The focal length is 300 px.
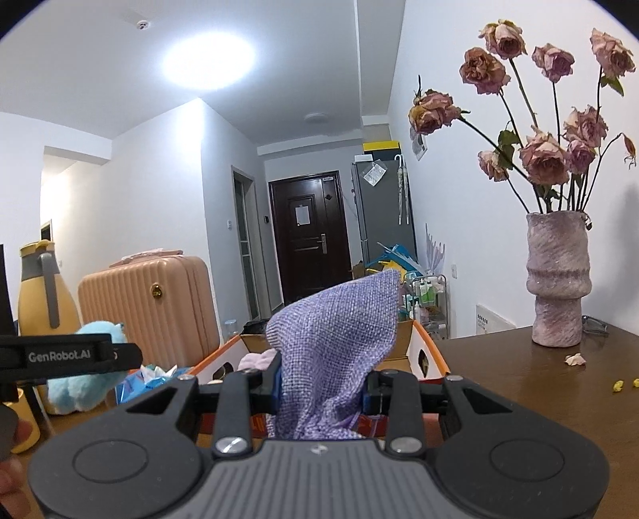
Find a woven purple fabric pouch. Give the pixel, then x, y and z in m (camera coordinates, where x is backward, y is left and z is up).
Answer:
(335,339), at (-0.122, -0.006, -0.021)

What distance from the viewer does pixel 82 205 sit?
108.17 inches

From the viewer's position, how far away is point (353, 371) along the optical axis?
11.6 centimetres

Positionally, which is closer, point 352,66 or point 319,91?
point 352,66

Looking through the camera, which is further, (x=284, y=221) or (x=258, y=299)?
(x=284, y=221)

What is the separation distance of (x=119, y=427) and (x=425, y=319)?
6.807 ft

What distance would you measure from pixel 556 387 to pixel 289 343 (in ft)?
1.28

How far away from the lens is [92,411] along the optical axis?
0.37m

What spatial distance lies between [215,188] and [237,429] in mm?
3205

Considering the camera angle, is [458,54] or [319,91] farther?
[319,91]

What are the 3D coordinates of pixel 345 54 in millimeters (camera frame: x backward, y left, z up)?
(-2092, -226, 2144)

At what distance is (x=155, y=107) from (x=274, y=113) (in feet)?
4.85

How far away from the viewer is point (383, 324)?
0.428 ft

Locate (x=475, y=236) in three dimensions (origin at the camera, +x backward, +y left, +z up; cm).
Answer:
(-131.4, -76.0, 25.5)

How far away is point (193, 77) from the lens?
6.720ft

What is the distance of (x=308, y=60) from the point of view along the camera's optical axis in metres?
2.17

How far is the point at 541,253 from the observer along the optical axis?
1.315ft

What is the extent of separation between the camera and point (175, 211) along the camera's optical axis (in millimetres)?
2627
